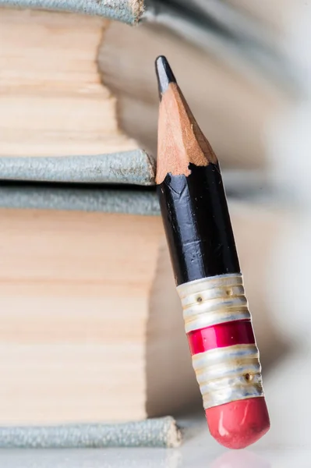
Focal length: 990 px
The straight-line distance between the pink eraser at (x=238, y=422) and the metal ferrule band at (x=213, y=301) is 1.4 cm.
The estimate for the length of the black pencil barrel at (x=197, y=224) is 1.3 cm.
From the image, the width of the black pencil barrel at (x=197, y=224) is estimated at 0.8 cm.
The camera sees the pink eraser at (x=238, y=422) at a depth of 11.3 cm.
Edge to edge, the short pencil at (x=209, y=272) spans 0.7 cm.
